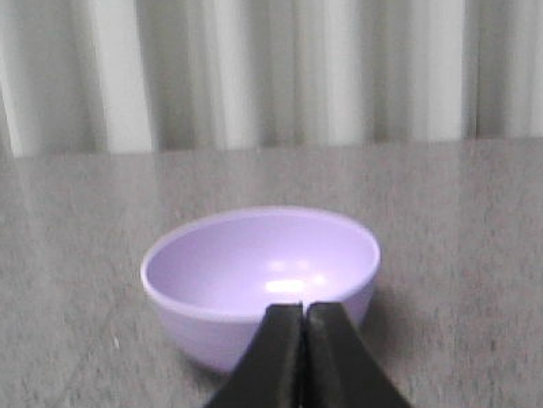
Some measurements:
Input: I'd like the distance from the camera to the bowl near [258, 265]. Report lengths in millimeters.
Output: Its depth is about 434 mm.
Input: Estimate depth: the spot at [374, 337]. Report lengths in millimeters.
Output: 400 mm or so.
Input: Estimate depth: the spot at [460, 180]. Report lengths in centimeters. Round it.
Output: 64 cm.
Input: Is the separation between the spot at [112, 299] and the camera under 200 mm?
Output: no
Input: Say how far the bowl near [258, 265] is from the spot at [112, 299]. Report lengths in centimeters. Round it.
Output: Around 11 cm.
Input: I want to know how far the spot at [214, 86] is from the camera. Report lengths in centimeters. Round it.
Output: Roughly 79 cm.
